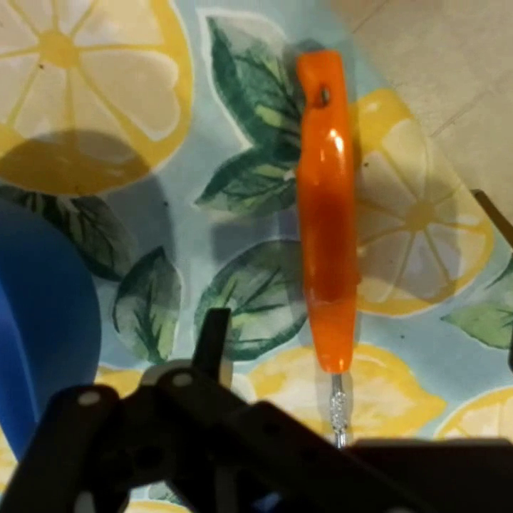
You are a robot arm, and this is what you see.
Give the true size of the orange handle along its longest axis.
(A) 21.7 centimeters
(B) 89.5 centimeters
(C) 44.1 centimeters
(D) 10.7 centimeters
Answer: D
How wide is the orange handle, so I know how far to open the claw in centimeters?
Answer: 1.8 centimeters.
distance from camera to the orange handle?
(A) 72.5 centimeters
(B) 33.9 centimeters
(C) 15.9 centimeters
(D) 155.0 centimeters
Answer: C
